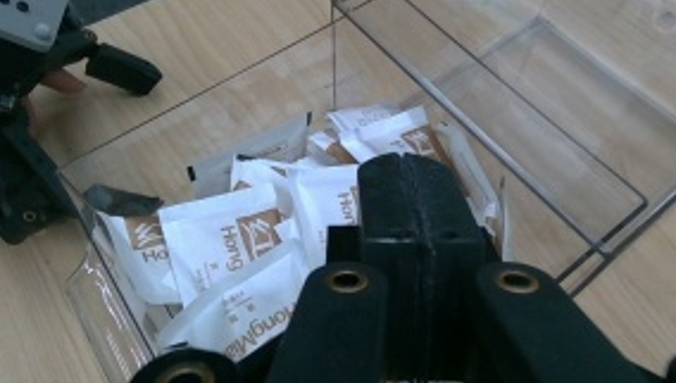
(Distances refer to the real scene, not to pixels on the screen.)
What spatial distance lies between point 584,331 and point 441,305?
25 mm

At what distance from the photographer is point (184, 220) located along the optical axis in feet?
0.714

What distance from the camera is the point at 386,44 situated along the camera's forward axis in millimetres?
215

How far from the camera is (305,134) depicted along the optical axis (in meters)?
0.268

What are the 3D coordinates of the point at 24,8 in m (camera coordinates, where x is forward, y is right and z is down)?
(0.207, -0.125, -0.074)

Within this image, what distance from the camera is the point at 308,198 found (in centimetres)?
22.3

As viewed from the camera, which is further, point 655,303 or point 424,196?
point 655,303

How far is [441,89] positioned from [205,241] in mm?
116

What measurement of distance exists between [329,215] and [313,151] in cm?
5.2

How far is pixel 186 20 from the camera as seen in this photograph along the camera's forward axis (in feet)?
1.224

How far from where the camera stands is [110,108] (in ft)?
1.101

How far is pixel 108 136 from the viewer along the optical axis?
32.4 cm

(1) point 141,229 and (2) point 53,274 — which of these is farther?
(2) point 53,274

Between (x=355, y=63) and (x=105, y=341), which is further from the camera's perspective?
(x=355, y=63)

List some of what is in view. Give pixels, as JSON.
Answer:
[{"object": "clear plastic box", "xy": [615, 32]}]

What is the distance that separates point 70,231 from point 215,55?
14.7cm

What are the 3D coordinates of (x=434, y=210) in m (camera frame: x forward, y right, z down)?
(0.092, 0.017, 0.003)

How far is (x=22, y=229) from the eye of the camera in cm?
23.3
